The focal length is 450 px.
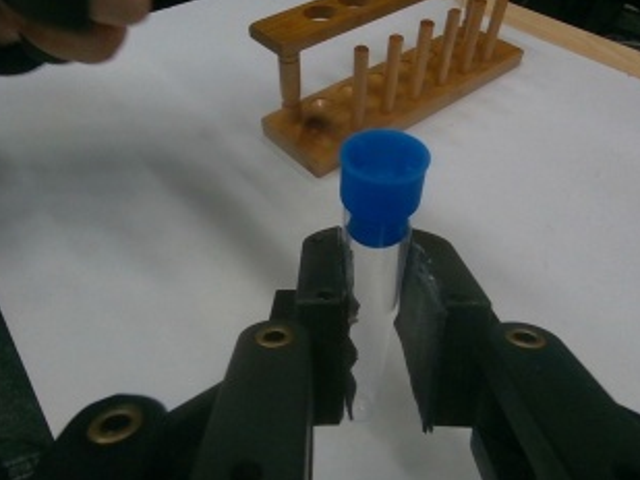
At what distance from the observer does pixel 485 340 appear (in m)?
0.071

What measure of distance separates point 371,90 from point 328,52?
10.5cm

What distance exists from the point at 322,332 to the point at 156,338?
0.182 metres

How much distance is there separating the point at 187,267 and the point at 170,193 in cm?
6.7

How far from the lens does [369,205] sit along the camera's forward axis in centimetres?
7.0

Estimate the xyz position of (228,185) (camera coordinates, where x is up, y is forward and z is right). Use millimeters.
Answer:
(38, 310, -62)

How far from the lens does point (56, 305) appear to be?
0.814 feet

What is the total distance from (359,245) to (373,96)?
11.44 inches

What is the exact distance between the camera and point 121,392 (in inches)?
8.47

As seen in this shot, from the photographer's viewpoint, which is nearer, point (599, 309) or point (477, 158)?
point (599, 309)

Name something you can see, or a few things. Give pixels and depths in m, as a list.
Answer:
- blue-capped tube [384, 187]: 0.067 m

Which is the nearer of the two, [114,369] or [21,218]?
[114,369]

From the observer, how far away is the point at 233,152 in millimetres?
334

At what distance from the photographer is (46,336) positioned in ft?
0.773

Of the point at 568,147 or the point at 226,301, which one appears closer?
the point at 226,301

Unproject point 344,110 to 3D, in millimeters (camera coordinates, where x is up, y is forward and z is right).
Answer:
(97, 337, 19)

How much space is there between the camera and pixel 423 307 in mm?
82

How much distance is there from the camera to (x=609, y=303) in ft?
0.793
